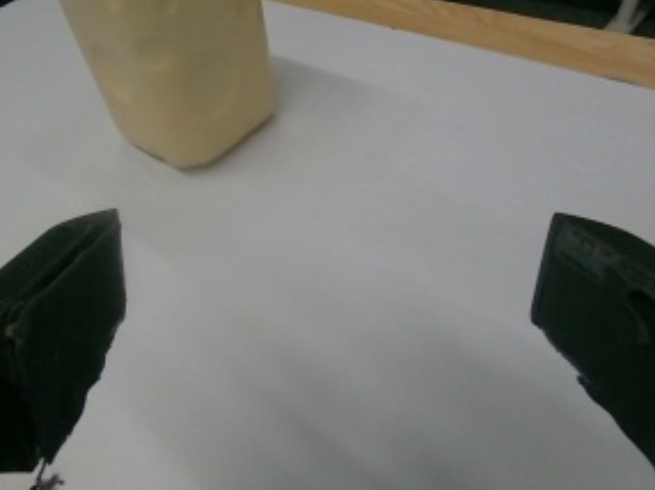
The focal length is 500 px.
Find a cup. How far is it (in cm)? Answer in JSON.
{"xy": [166, 24], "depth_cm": 22.4}
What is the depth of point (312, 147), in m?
0.293
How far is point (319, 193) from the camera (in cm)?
26.6
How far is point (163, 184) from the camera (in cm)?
28.9
